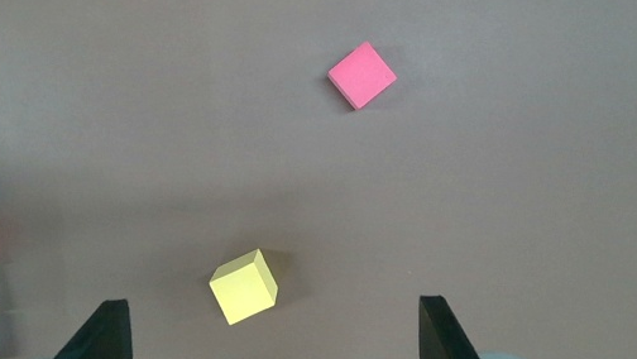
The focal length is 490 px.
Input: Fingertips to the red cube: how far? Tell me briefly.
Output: Distance is 447mm.
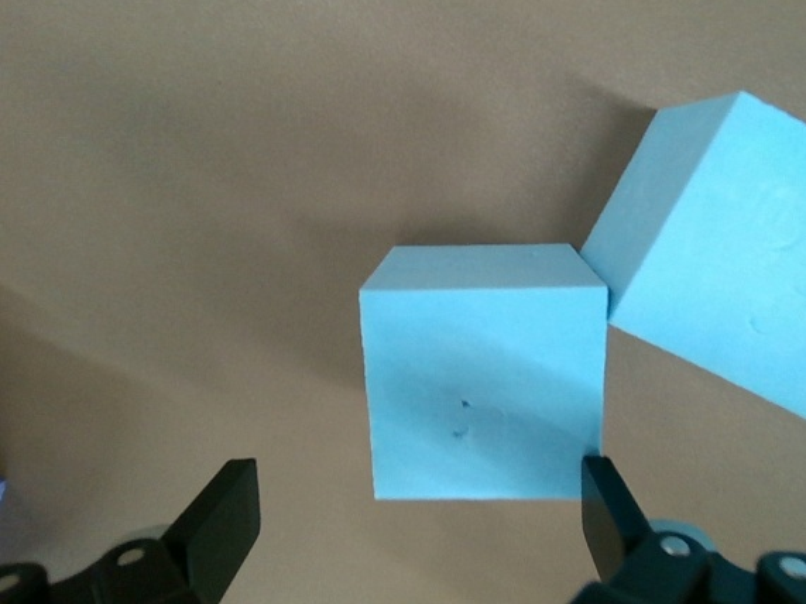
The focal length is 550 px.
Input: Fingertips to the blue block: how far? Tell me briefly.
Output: Distance is 46mm.
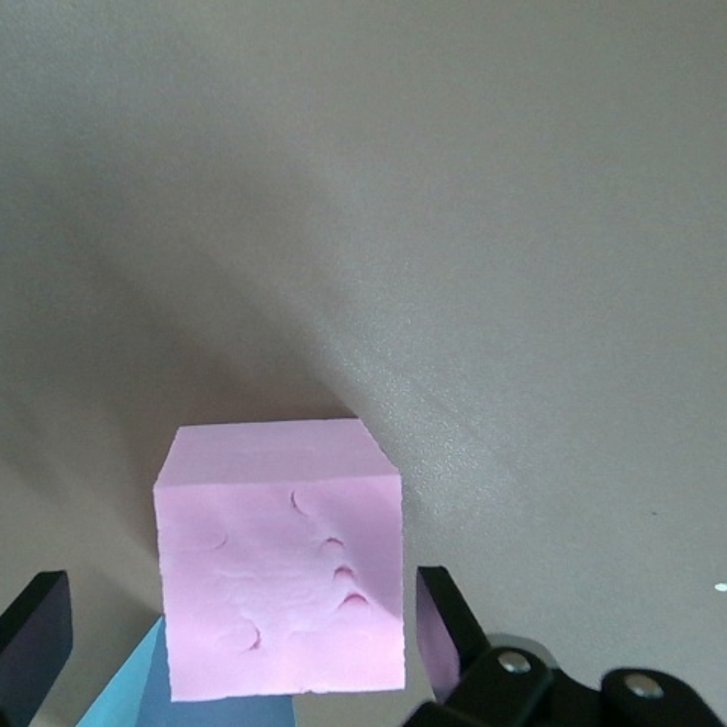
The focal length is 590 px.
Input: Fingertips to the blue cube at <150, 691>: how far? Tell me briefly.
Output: Distance is 51mm.
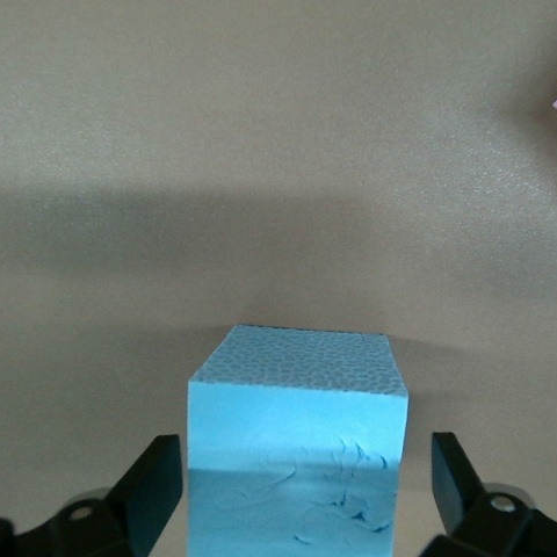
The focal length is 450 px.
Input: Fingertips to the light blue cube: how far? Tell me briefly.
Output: Distance is 43mm.
